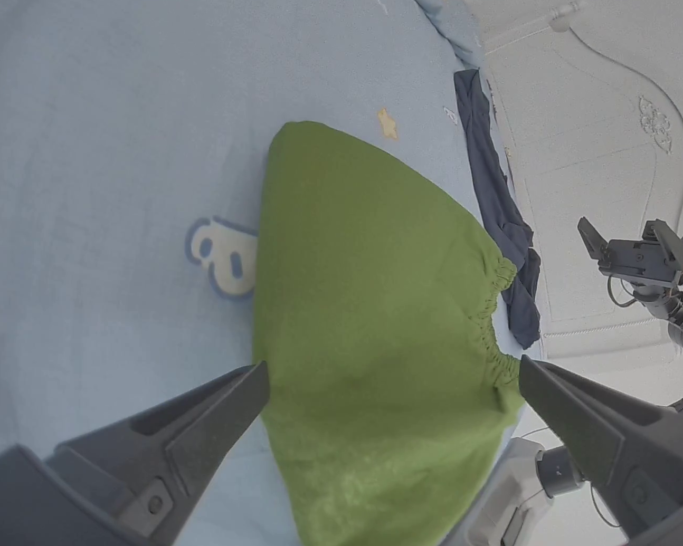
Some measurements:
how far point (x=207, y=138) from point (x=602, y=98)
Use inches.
45.6

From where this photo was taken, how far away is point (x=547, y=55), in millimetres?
669

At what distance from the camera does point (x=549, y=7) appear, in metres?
0.654

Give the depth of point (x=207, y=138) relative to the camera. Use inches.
4.9

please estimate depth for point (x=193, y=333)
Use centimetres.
11.4

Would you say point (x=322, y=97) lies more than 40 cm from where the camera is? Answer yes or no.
no

